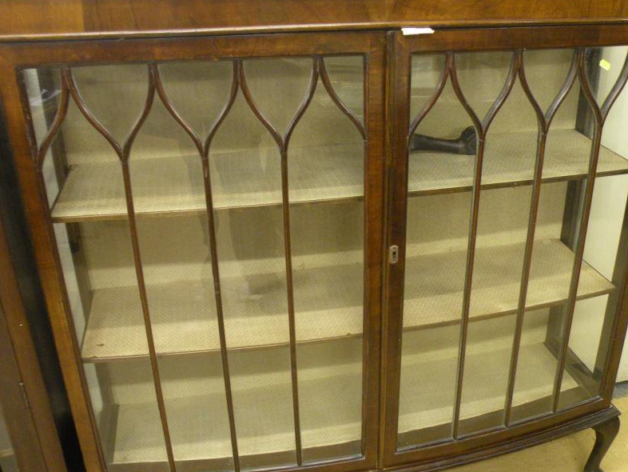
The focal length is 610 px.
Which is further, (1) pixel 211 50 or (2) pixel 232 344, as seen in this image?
(2) pixel 232 344

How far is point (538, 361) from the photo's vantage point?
1139 millimetres

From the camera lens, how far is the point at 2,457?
3.39 ft

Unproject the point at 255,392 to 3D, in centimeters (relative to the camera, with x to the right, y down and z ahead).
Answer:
(-10, 27, 105)

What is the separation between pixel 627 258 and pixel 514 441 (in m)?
0.40

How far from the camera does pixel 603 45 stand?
34.8 inches

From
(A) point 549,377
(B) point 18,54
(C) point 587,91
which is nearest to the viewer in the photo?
(B) point 18,54

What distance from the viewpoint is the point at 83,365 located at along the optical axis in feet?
3.15

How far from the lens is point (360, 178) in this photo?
89 cm

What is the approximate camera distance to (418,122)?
858mm

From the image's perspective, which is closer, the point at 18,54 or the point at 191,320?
the point at 18,54

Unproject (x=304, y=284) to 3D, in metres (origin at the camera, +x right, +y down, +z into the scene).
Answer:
(-0.01, 0.08, 0.99)

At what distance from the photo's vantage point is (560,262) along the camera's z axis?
1.06 metres

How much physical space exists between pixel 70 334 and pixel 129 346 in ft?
0.30

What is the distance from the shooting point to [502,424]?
3.73 feet

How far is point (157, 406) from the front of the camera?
3.42ft

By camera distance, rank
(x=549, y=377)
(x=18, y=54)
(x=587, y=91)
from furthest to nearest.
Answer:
(x=549, y=377)
(x=587, y=91)
(x=18, y=54)

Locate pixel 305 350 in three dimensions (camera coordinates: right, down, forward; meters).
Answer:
(-0.01, 0.19, 1.03)

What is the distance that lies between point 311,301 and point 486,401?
409 mm

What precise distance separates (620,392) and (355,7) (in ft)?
4.29

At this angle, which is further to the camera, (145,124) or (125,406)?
(125,406)

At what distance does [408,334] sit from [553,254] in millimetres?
296

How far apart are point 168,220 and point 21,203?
0.23 meters
